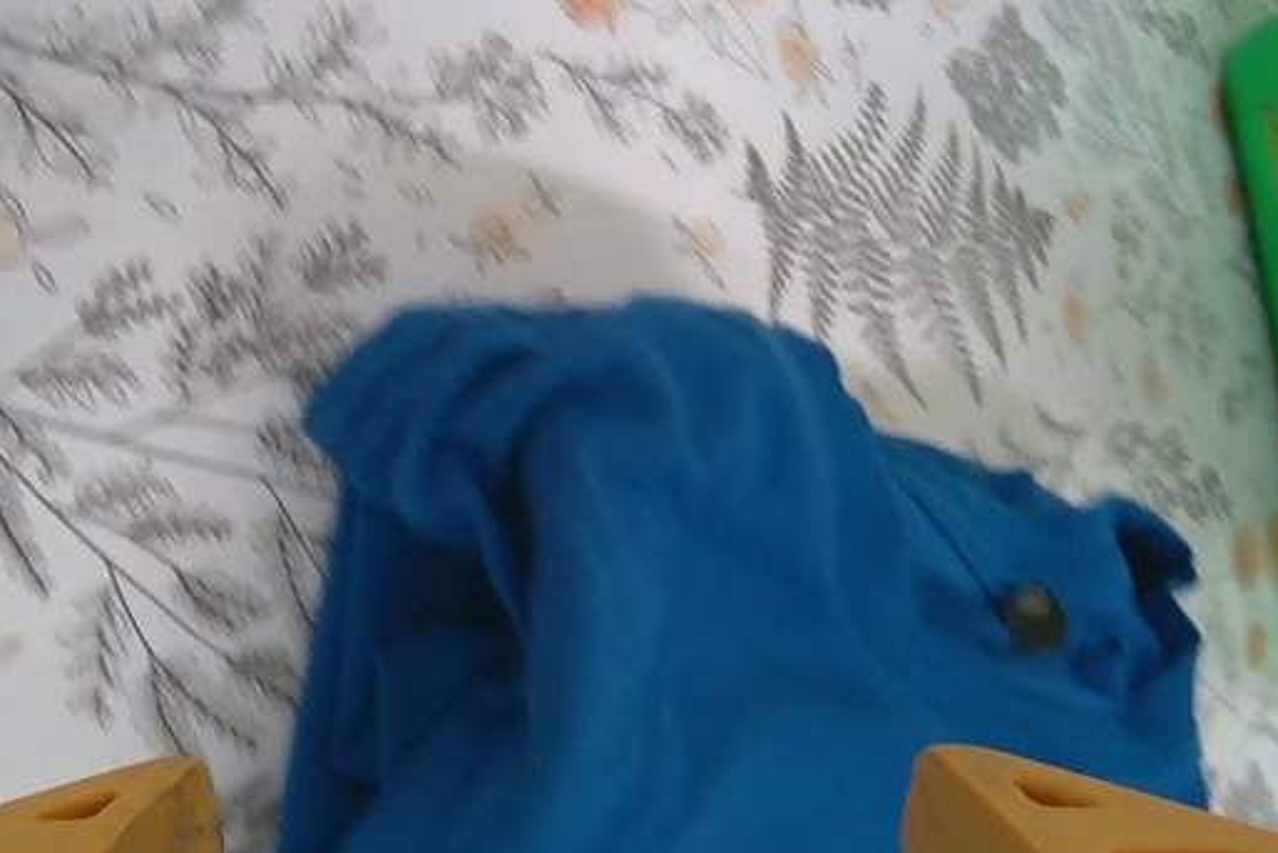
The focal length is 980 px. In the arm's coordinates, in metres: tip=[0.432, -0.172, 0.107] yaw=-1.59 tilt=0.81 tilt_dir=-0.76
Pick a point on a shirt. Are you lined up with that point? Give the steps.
Shirt: pixel (727, 690)
Going straight down, the gripper lands at: (243, 694)
Offset right in the image ≈ 0.066 m
Offset up in the image ≈ 0.000 m
Image right, in the arm's axes = (cos(yaw), sin(yaw)) = (cos(-1.59), sin(-1.59)) = (-0.019, -1.000)
Image up, in the arm's axes = (-sin(yaw), cos(yaw)) = (1.000, -0.019)
Move = offset right × image right + offset up × image up = 0.066 × (-0.019, -1.000) + 0.000 × (1.000, -0.019) = (-0.001, -0.066) m
Target = tip + move = (0.432, -0.172) + (-0.001, -0.066) = (0.431, -0.238) m
Distance to move = √((-0.001)² + (-0.066)²) = 0.066 m
Lined up (within 0.02 m)? 0.066 ≥ 0.02, so no
